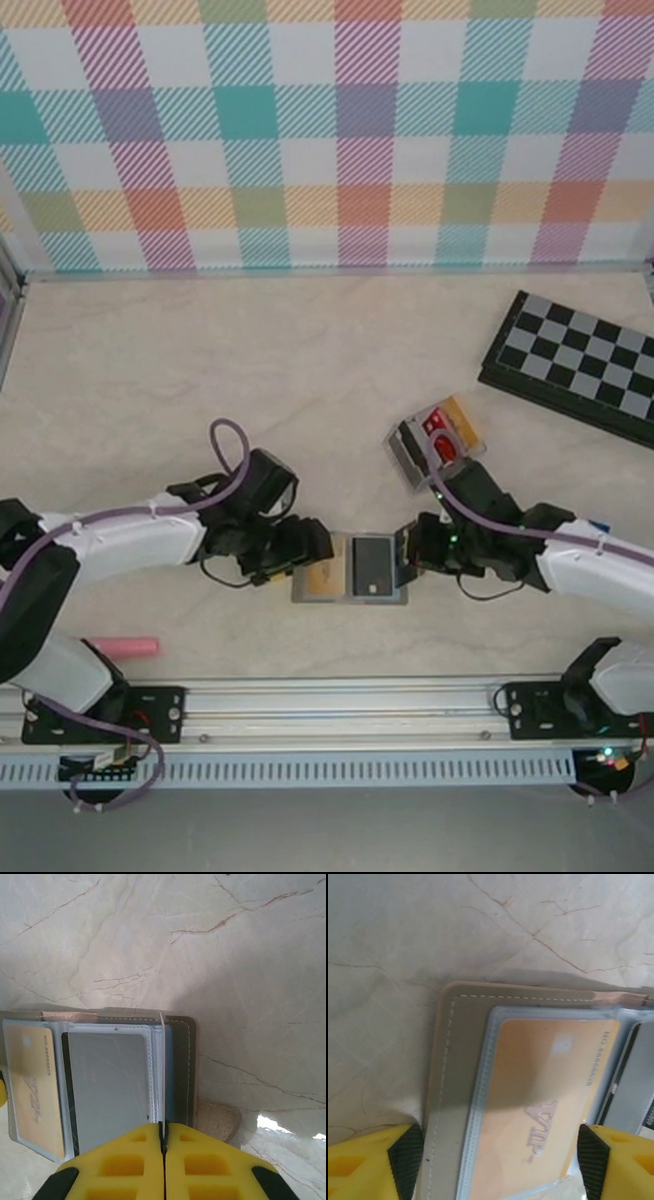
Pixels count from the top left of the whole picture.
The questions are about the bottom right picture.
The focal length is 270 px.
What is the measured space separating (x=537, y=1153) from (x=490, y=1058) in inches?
2.27

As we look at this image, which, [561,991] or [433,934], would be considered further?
[561,991]

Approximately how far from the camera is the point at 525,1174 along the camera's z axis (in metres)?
0.119

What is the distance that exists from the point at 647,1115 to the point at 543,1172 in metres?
0.087

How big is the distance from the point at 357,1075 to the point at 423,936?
42 millimetres

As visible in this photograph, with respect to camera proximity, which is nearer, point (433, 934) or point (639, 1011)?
point (433, 934)

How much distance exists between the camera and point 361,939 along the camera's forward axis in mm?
63

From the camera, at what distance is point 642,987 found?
0.126 meters

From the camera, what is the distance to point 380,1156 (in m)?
0.067

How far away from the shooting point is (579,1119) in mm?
122

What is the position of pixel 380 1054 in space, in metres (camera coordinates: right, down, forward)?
(-0.031, 0.005, 0.076)

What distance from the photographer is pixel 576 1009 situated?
0.316 feet

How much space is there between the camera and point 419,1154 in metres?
0.091

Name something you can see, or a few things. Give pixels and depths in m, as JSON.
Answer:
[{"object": "tan card", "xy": [542, 1098], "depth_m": 0.104}]

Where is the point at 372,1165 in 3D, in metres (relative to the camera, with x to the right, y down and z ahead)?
(-0.028, 0.031, 0.063)

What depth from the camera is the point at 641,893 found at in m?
0.101

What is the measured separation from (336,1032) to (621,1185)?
0.079 m

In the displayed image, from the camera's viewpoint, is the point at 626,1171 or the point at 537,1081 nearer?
the point at 626,1171
